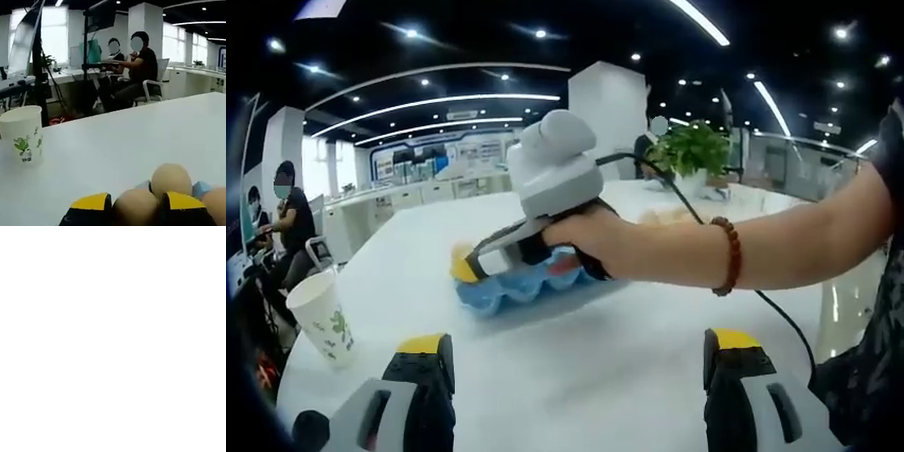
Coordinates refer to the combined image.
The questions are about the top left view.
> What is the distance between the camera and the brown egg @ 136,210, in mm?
88mm.
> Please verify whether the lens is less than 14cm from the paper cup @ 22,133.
No.
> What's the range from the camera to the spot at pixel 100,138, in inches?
12in.
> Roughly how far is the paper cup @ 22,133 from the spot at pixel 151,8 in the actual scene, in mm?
4512mm.
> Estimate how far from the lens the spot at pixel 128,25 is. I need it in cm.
397cm.
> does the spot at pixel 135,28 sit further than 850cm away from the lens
No.
